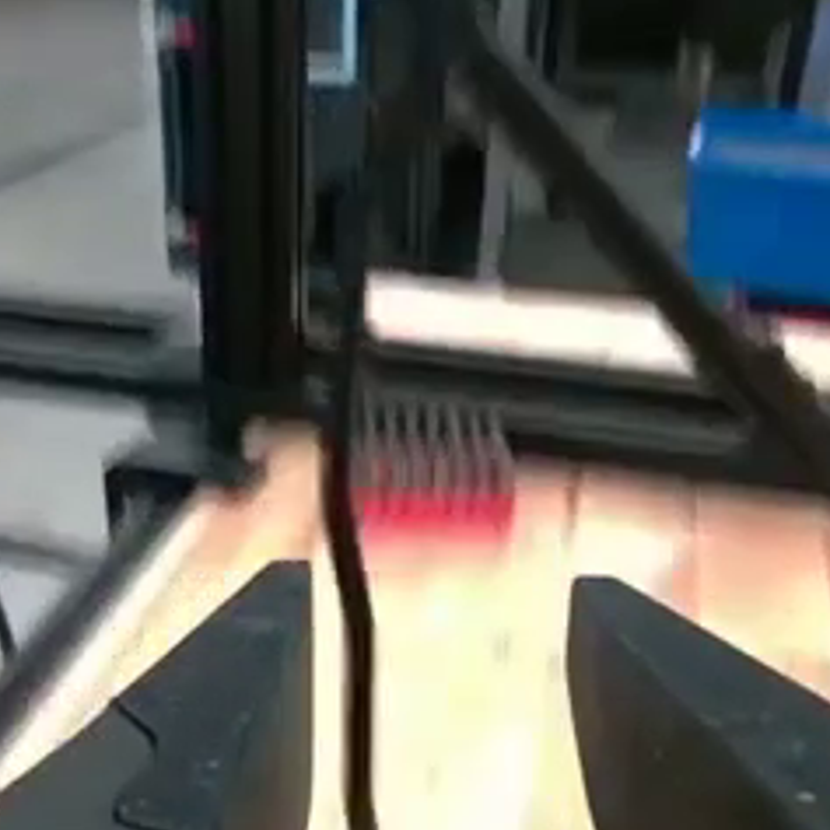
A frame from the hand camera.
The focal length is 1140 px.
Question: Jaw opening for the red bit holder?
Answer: I'd put it at 0.059 m.

